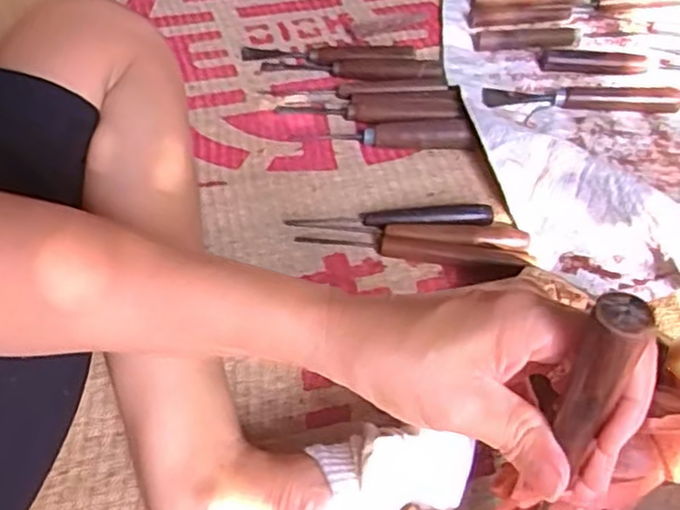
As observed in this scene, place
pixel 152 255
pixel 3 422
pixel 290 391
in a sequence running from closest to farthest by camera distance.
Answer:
1. pixel 152 255
2. pixel 3 422
3. pixel 290 391

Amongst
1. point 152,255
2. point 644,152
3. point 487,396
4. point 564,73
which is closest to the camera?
point 487,396

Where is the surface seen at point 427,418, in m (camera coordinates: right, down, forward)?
(0.034, 0.064, 0.274)

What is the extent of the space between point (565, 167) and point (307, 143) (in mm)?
222

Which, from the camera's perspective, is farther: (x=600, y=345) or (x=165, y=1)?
(x=165, y=1)

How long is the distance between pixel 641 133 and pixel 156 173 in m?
0.437

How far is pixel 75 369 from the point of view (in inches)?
16.14

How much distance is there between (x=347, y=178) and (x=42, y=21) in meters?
0.266

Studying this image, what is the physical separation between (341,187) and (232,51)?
0.220 meters

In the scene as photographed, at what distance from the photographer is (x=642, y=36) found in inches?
28.12

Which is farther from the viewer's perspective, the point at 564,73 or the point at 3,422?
the point at 564,73

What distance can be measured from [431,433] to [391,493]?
1.50 inches

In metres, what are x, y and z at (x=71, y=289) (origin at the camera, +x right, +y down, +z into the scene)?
(-0.116, 0.015, 0.294)

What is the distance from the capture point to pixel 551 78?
677 millimetres

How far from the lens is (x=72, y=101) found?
443 mm

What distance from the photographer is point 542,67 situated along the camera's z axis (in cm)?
68.6

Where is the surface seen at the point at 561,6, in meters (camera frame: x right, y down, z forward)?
(0.235, -0.263, 0.739)

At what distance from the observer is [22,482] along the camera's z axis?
377 millimetres

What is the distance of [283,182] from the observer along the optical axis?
0.590m

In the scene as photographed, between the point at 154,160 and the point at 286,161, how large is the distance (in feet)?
0.608

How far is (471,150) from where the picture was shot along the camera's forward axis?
0.606 meters

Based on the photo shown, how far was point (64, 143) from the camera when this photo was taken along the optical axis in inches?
17.30

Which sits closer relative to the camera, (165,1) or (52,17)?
(52,17)
